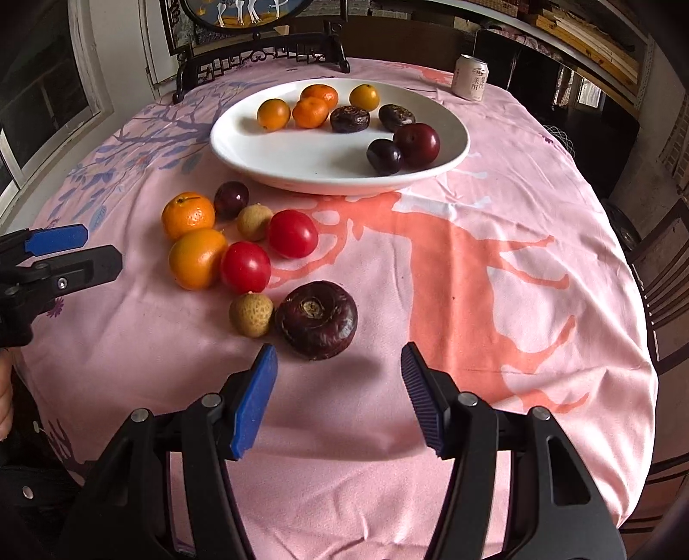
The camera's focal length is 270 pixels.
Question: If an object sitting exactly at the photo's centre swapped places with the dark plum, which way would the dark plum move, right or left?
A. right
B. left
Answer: A

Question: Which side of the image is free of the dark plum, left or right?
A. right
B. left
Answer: A

